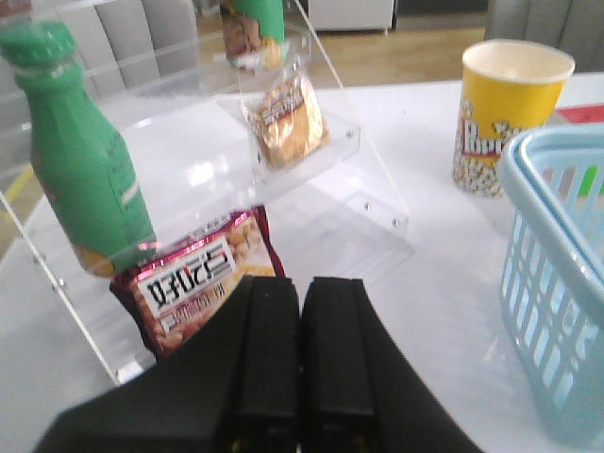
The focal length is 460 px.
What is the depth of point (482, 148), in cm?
56.9
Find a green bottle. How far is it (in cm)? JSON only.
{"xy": [80, 158], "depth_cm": 32.4}
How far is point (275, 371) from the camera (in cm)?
8.1
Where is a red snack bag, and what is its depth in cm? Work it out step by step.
Position in the image: (175, 290)
Edge pixels: (135, 319), (268, 237)
Apparent size = √((268 - 135)² + (319 - 237)²) = 156 px
True size ≈ 13.2 cm
Distance from the camera = focal length × true size / apparent size = 460 × 13.2 / 156 = 38.9 cm
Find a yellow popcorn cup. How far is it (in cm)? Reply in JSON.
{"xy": [512, 82], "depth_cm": 49.4}
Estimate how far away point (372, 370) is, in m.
0.082
